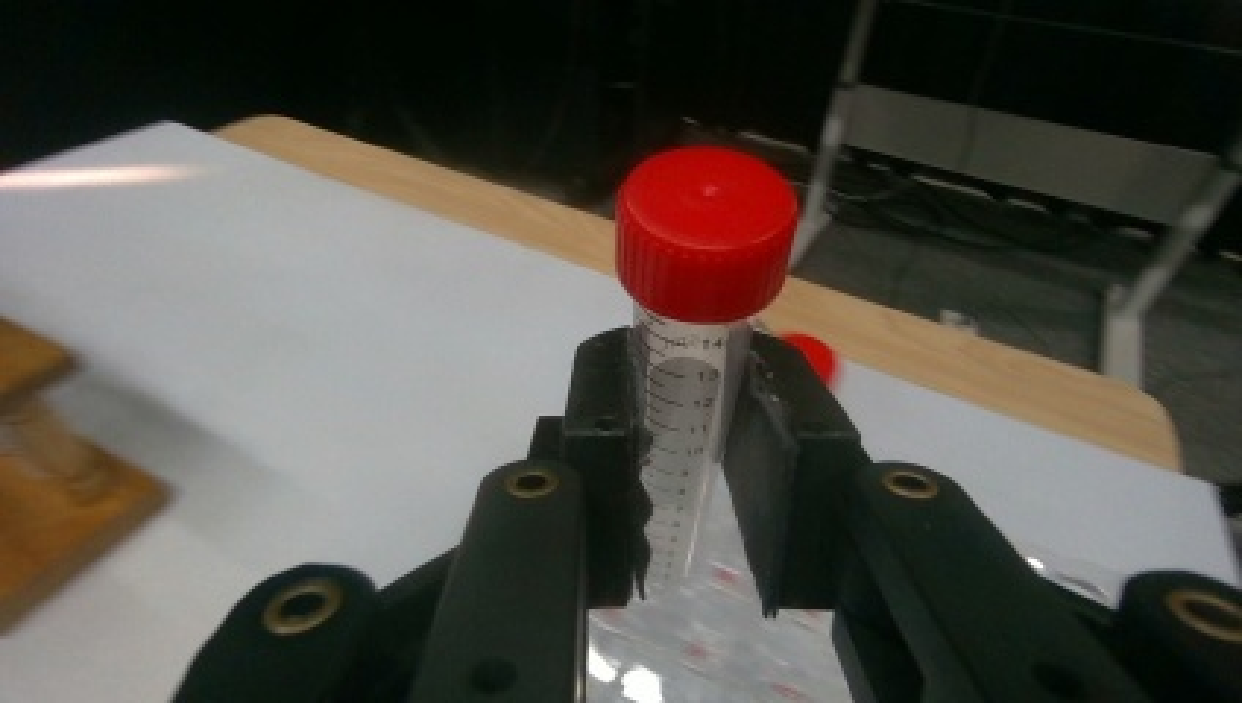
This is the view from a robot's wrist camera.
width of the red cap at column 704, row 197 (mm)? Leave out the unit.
16
